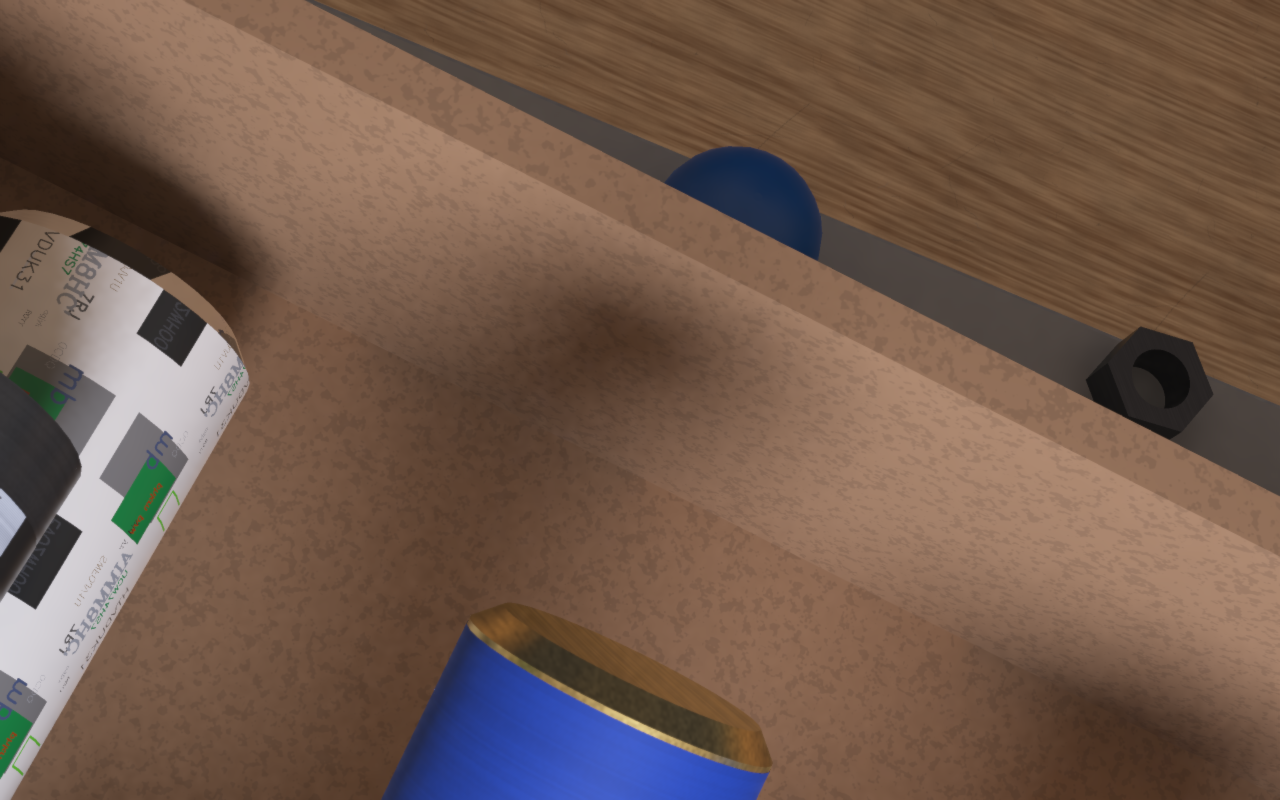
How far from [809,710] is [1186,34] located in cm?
119.3

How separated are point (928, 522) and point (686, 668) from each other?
2.87 inches

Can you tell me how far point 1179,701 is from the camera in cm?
42.4

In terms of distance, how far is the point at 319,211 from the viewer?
386mm

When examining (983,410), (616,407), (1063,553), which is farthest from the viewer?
(616,407)

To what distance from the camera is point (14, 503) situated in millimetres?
300

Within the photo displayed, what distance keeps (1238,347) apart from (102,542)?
119.2cm

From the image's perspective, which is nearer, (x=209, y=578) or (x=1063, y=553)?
(x=1063, y=553)

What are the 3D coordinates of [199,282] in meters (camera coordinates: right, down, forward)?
(-0.105, -0.028, 0.436)

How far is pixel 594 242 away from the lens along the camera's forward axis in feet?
1.13

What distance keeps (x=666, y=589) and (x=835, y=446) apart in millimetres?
74

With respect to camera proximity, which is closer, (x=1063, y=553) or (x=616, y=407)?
(x=1063, y=553)

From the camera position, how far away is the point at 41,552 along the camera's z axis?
0.35 metres

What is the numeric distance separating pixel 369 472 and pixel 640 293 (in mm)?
105

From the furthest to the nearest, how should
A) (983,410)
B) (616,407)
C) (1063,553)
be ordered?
(616,407)
(1063,553)
(983,410)

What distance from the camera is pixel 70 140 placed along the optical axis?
1.341ft

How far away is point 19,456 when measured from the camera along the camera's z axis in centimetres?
29.9

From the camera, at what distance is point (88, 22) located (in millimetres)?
354

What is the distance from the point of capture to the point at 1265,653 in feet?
1.25

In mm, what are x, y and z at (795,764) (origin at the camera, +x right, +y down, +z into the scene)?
(37, 86, 428)

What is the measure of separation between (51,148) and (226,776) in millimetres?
148

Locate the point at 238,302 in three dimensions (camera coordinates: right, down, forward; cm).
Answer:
(-9.6, -2.3, 43.6)
